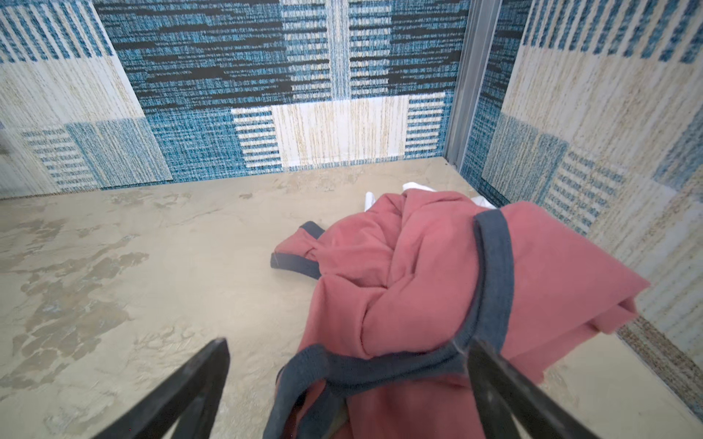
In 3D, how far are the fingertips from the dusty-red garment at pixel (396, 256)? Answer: I'd put it at 0.094 metres.
